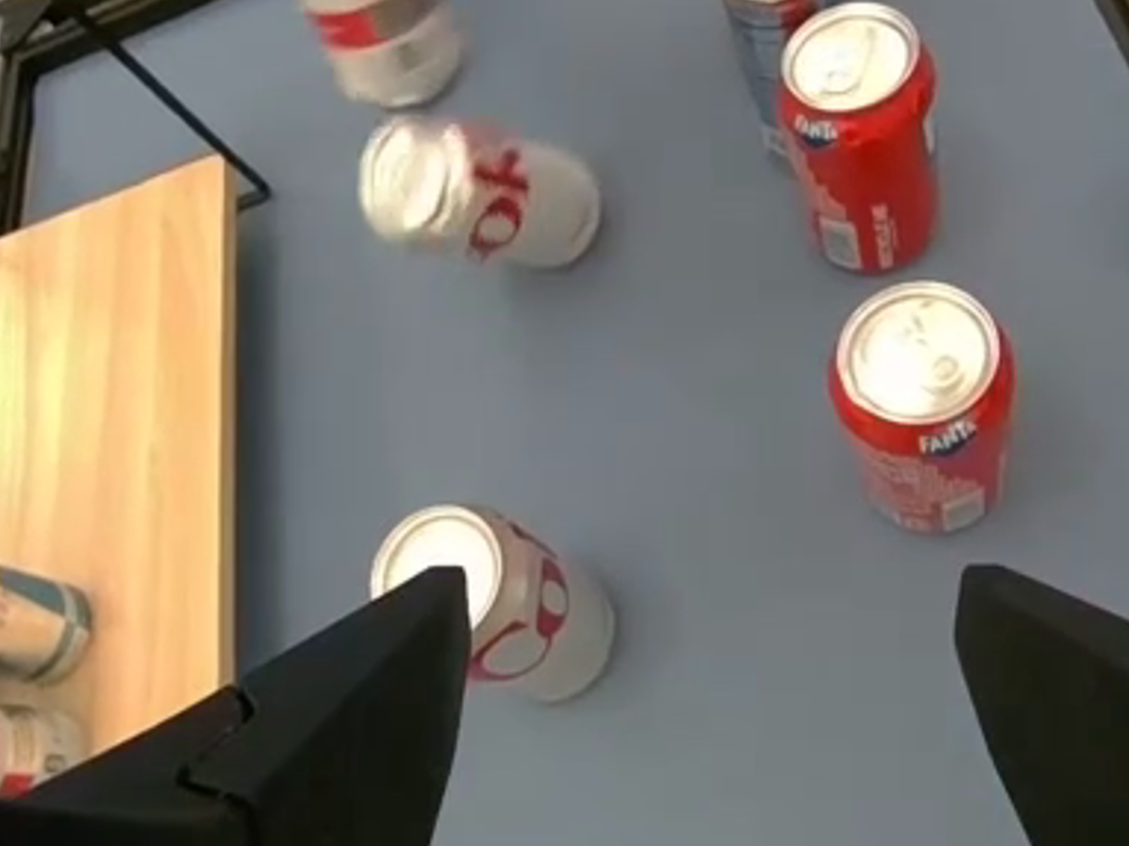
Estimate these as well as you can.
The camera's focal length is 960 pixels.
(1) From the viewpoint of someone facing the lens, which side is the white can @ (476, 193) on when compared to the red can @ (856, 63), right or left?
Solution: right
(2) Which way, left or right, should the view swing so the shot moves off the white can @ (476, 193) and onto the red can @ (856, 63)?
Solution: right
